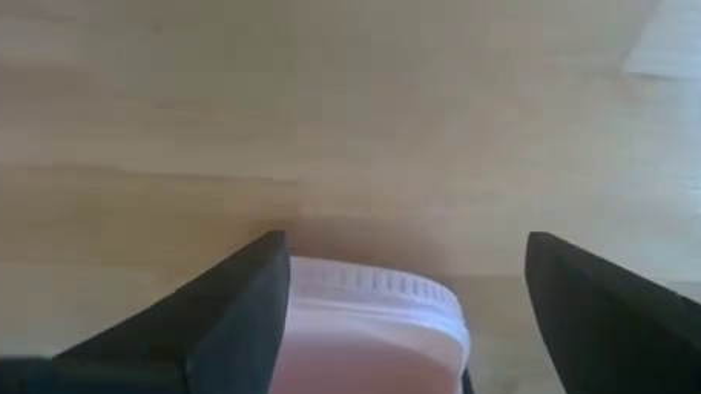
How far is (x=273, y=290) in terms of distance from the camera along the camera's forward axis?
0.089 m

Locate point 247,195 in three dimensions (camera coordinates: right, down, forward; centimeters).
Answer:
(-3.2, -0.1, 15.6)

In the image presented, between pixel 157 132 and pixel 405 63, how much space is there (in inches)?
2.73

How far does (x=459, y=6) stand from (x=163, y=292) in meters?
0.149

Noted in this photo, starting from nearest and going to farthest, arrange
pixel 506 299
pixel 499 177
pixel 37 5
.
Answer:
1. pixel 37 5
2. pixel 499 177
3. pixel 506 299

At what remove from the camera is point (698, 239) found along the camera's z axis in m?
0.187

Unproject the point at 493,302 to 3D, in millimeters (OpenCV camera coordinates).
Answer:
(61, 45, 212)

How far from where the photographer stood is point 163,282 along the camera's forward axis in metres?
0.189

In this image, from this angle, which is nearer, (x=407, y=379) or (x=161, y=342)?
(x=161, y=342)

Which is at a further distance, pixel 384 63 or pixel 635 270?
pixel 635 270

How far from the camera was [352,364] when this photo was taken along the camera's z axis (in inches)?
6.87

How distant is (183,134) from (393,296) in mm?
80

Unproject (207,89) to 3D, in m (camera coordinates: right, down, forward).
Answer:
(-0.036, -0.027, 0.127)

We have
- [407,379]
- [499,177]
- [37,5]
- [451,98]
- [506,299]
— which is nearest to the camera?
[37,5]

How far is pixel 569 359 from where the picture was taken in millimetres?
88

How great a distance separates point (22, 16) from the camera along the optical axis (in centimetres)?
11.0

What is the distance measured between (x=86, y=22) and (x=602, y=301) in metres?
0.119

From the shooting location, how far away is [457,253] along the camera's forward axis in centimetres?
18.4

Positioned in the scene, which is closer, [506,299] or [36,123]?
[36,123]

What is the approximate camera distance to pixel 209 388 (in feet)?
0.210

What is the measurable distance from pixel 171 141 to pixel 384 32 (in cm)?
6.6

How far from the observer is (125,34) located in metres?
0.114

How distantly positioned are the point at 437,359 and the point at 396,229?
49mm
